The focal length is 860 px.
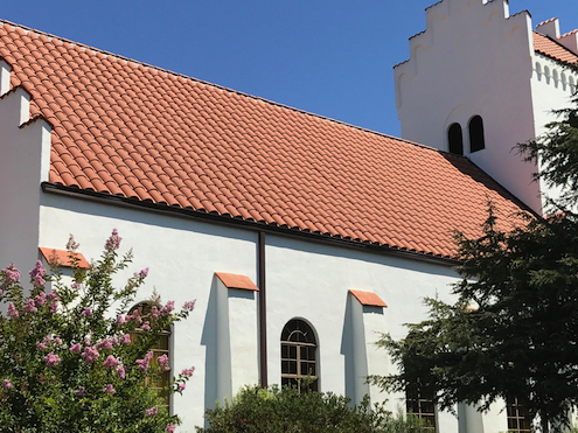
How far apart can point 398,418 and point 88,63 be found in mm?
11484

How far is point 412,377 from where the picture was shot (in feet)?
50.5

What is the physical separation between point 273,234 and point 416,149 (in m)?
10.6

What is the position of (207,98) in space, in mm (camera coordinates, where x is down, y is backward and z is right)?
(-3198, -23514, -2210)

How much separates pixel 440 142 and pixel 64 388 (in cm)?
2518

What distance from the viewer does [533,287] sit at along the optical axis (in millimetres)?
14642

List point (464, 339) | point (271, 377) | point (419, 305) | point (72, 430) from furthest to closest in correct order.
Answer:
point (419, 305) > point (271, 377) > point (464, 339) > point (72, 430)

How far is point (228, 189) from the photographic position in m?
19.5

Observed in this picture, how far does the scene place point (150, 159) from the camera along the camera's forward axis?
1891cm

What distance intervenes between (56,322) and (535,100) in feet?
75.7

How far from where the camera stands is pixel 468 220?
2485 centimetres

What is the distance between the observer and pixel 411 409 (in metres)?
20.8

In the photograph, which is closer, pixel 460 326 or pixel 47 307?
pixel 47 307

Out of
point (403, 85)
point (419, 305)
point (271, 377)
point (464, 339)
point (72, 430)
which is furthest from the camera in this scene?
point (403, 85)

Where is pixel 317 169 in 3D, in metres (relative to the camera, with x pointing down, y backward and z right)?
(-1.25, -23.07, 0.76)

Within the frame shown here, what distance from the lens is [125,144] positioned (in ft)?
62.3

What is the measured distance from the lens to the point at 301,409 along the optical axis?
15.1 meters

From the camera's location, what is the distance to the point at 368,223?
2166 cm

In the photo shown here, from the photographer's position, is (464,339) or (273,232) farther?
(273,232)

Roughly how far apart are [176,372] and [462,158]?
54.2ft

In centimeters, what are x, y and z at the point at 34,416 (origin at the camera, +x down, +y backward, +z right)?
(184, -797, -234)

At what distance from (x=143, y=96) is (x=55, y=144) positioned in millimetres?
4677

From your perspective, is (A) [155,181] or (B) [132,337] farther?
(A) [155,181]
